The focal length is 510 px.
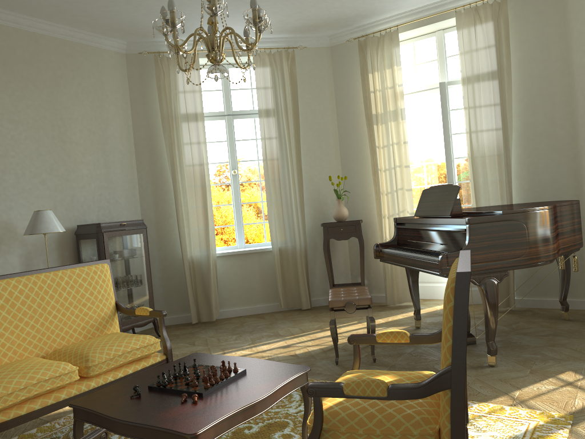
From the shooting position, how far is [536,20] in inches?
214

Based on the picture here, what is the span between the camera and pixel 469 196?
608cm

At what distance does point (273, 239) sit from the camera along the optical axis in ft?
21.5

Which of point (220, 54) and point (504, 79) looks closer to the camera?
point (220, 54)

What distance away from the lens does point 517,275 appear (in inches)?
226

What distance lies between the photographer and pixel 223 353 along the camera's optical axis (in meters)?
4.95

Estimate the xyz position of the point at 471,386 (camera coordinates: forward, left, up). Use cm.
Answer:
(354, -125, -116)

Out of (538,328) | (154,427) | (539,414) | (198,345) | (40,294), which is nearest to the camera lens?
(154,427)

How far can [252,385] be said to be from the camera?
8.22 ft

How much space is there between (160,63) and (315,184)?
2.51m

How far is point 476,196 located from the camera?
5.66m

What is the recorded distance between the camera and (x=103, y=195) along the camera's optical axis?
603cm

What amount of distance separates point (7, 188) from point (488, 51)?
5.31 metres

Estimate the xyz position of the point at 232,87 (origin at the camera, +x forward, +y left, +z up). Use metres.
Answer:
(6.97, 0.83, 1.82)

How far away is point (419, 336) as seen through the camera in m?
2.37

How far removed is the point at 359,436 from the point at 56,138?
4.99 m

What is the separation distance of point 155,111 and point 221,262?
2115 mm

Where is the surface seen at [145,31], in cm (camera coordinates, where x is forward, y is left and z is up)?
(603, 174, 223)

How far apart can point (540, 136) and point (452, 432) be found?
4.65m

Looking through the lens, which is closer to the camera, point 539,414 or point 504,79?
point 539,414

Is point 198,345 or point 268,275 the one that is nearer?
point 198,345

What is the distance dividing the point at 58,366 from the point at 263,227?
4288 mm

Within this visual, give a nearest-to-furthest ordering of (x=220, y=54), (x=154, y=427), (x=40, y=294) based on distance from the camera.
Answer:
1. (x=154, y=427)
2. (x=220, y=54)
3. (x=40, y=294)
